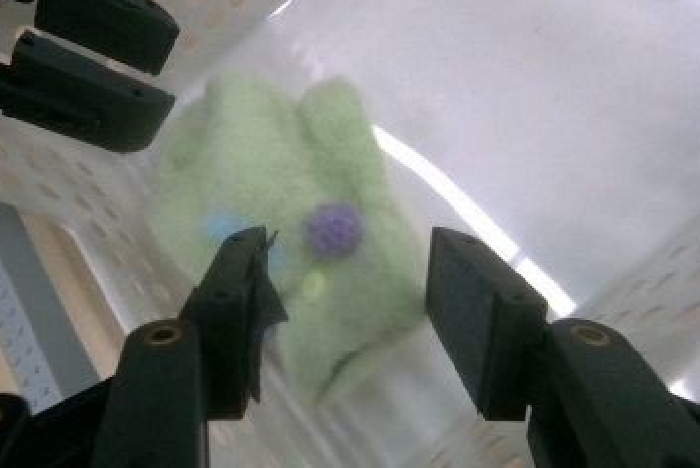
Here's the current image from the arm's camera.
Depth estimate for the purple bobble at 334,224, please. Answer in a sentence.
The purple bobble at 334,224 has a depth from the camera of 4.9 inches.
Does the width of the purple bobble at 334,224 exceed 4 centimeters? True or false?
False.
